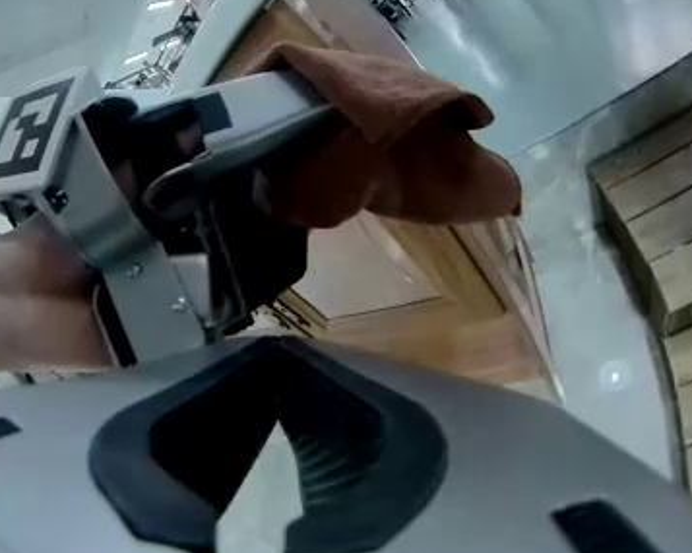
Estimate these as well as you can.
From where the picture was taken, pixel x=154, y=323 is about 108 mm away.
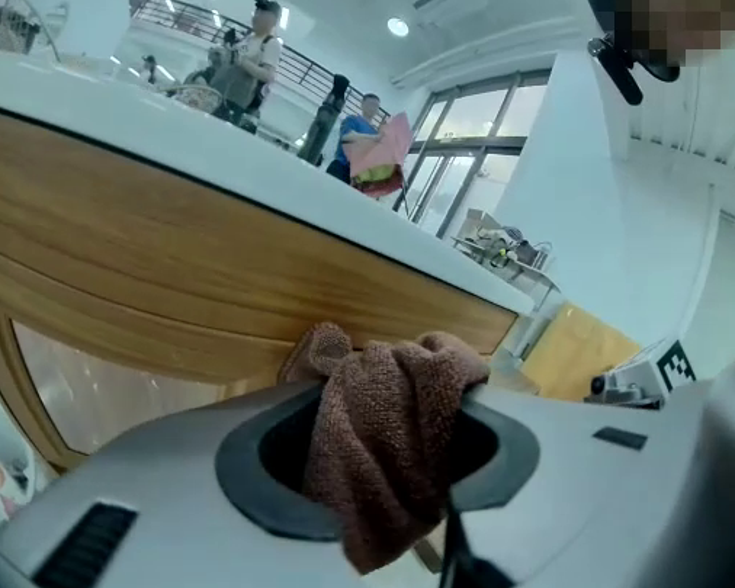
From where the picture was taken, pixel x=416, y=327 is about 178 mm away.
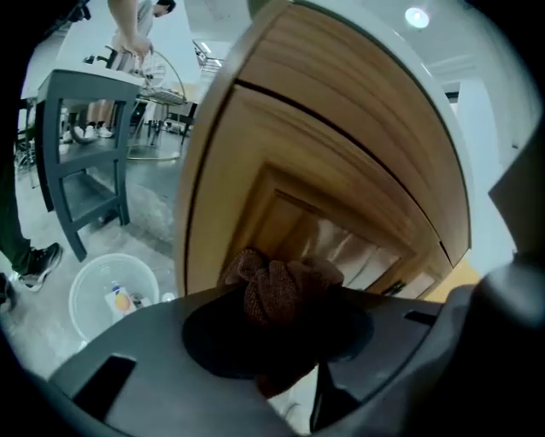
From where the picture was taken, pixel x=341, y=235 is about 92 mm away.
